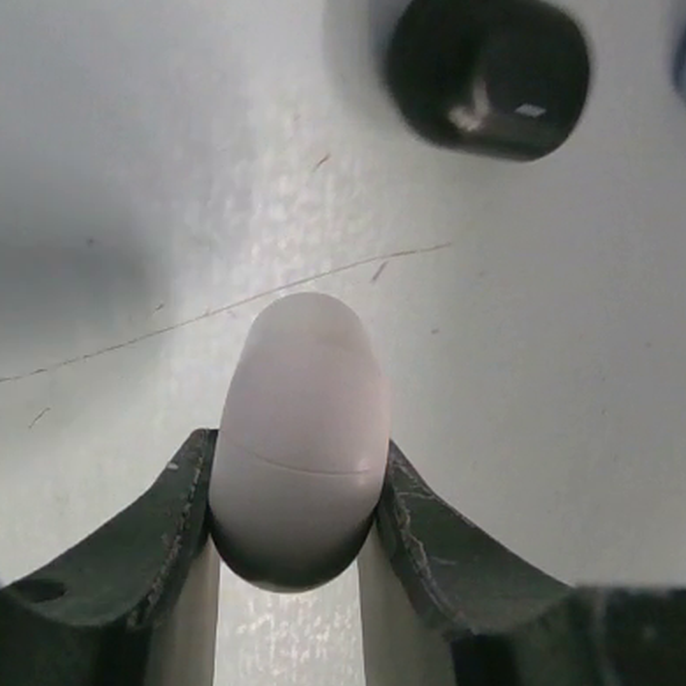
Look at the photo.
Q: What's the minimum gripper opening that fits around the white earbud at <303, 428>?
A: Approximately 2.4 cm
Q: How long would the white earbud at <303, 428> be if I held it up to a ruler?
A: Approximately 4.6 cm
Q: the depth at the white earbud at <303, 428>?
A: Approximately 10.1 cm
